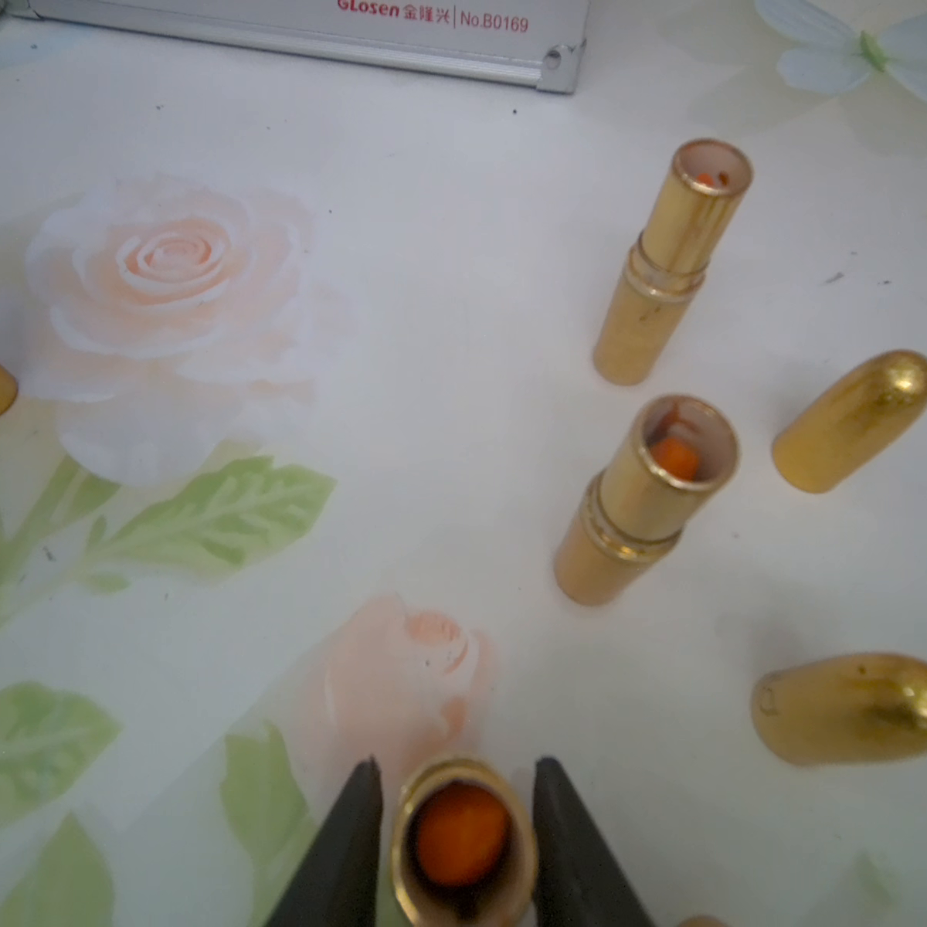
Q1. Would the gold cap at pixel (863, 413) remain out ahead of the end effector after it moves 4 cm forward? Return a boolean.
A1. True

Q2. how much do we shift the wrist sideways to center the fingers on the gold lipstick tube at pixel (708, 178)
Report lengths in cm. Round it.
A2. 5 cm to the right

Q3. So is the gold cap at pixel (863, 413) left of the fingers, or right of them?
A3. Right

Q4. Going 10 cm along the direction the fingers point: short of the gold lipstick tube at pixel (708, 178) still? Return a boolean.
A4. False

Q5. What's the vertical misalignment between the gripper heading and the gold lipstick tube at pixel (708, 178), seen in the wrist cam? Report lengths in cm. Round it.
A5. 9 cm up

